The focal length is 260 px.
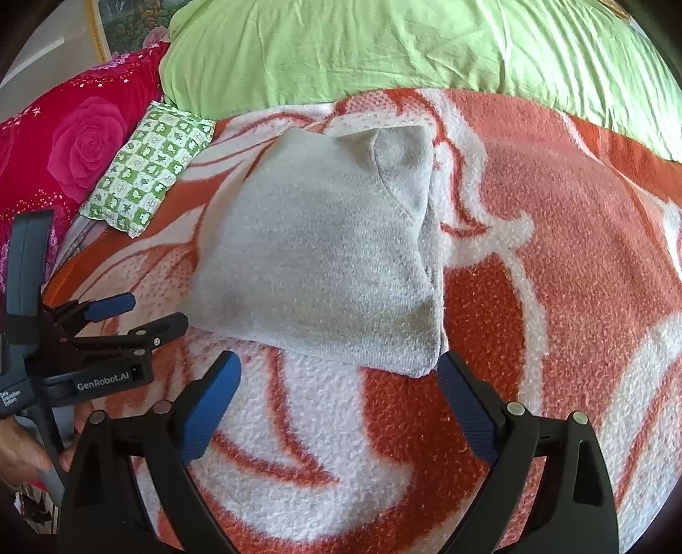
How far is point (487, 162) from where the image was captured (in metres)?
0.286

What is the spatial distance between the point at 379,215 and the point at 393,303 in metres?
0.070

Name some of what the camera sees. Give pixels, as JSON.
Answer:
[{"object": "blanket", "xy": [575, 255]}]

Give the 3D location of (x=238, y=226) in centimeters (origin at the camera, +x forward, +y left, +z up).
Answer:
(23.7, 9.6, 5.3)

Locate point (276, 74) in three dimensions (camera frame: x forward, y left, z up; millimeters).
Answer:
(396, 123, 417)

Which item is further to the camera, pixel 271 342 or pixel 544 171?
pixel 544 171

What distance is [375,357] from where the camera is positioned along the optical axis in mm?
158

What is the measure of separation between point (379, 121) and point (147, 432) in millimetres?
463

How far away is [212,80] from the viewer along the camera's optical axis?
1.374 ft

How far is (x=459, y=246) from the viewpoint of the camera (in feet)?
0.810

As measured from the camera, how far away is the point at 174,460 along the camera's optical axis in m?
0.047

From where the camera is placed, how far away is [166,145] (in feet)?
1.529

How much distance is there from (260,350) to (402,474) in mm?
149

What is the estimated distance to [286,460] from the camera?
14.8 cm

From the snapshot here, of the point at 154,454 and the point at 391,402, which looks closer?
the point at 154,454

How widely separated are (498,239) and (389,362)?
0.177m

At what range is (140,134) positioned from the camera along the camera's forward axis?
16.87 inches

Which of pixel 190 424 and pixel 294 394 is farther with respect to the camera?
pixel 294 394
